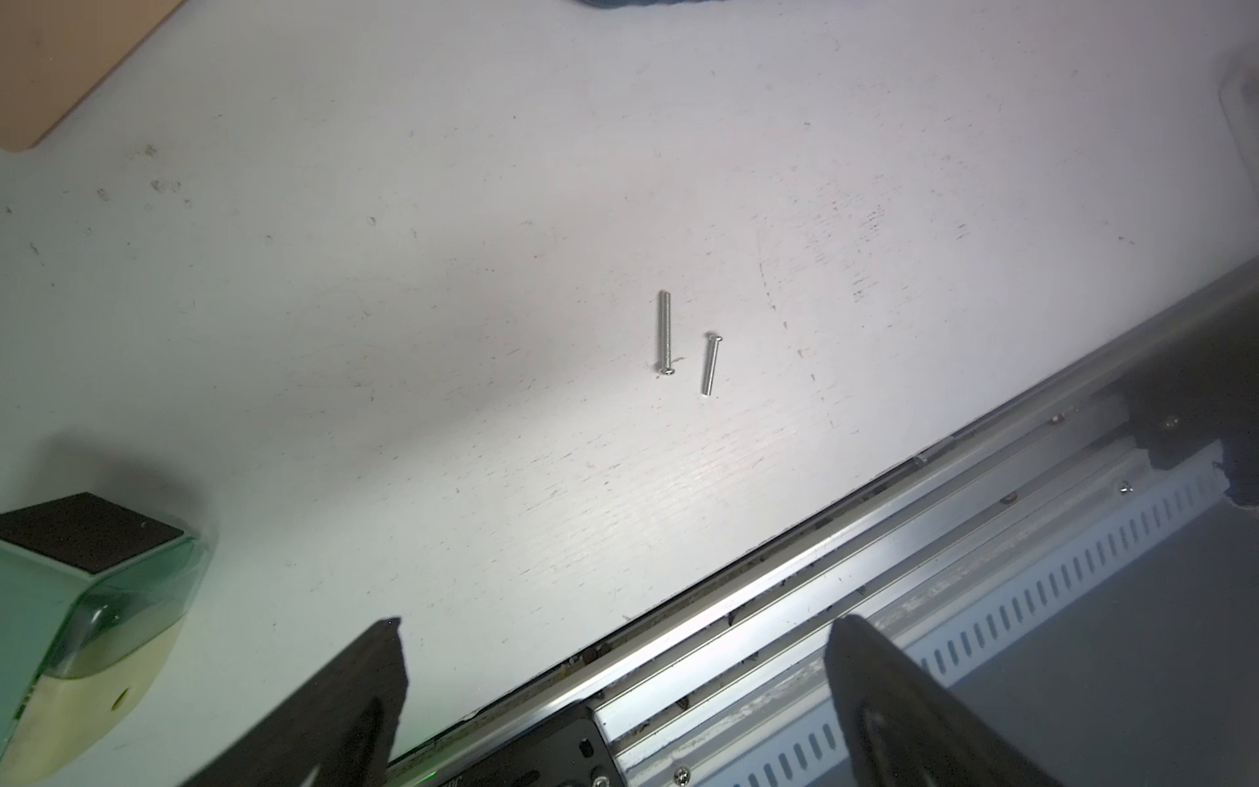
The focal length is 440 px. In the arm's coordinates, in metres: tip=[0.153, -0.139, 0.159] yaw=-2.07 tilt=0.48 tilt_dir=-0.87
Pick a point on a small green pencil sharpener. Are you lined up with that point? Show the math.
Small green pencil sharpener: at (102, 572)
Where the gripper would land: (572, 478)
Offset right in the picture ~ -0.181 m
Offset up in the picture ~ -0.017 m
Picture right, in the arm's axes = (cos(yaw), sin(yaw)) = (cos(-2.07), sin(-2.07)) = (-0.479, -0.878)
Picture up, in the arm's axes = (-sin(yaw), cos(yaw)) = (0.878, -0.479)
Move = offset right * picture right + offset up * picture up = -0.181 * (-0.479, -0.878) + (-0.017) * (0.878, -0.479) = (0.072, 0.167) m
Target = tip + move = (0.153, -0.139) + (0.072, 0.167) = (0.225, 0.028) m
Length of the move = sqrt(0.072**2 + 0.167**2) = 0.182 m
Lined up (within 0.02 m)? 0.182 >= 0.02, so no
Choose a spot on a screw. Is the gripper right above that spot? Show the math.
Screw: at (715, 340)
Where the gripper would land: (572, 478)
Offset right in the picture ~ 0.081 m
Offset up in the picture ~ 0.071 m
Picture right, in the arm's axes = (cos(yaw), sin(yaw)) = (cos(-2.07), sin(-2.07)) = (-0.479, -0.878)
Picture up, in the arm's axes = (-sin(yaw), cos(yaw)) = (0.878, -0.479)
Move = offset right * picture right + offset up * picture up = 0.081 * (-0.479, -0.878) + 0.071 * (0.878, -0.479) = (0.024, -0.105) m
Target = tip + move = (0.153, -0.139) + (0.024, -0.105) = (0.177, -0.244) m
Length of the move = sqrt(0.024**2 + (-0.105)**2) = 0.108 m
Lined up (within 0.02 m)? 0.108 >= 0.02, so no
